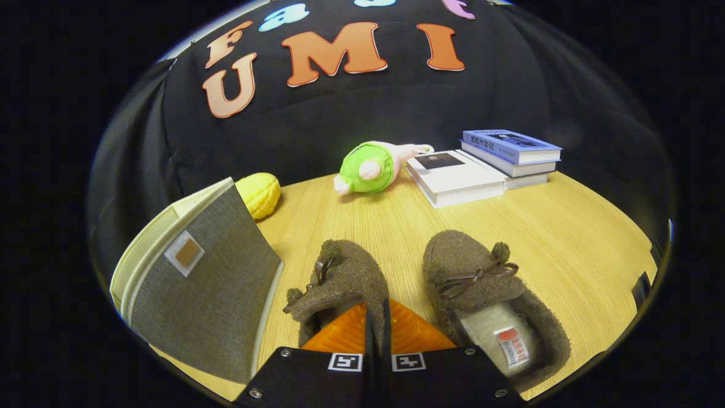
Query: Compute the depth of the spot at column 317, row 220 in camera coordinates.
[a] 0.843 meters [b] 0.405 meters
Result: [b] 0.405 meters
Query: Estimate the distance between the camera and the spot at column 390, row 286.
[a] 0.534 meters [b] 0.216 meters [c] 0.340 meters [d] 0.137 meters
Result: [b] 0.216 meters
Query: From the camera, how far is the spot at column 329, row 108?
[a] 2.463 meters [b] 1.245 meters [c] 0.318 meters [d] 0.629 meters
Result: [d] 0.629 meters
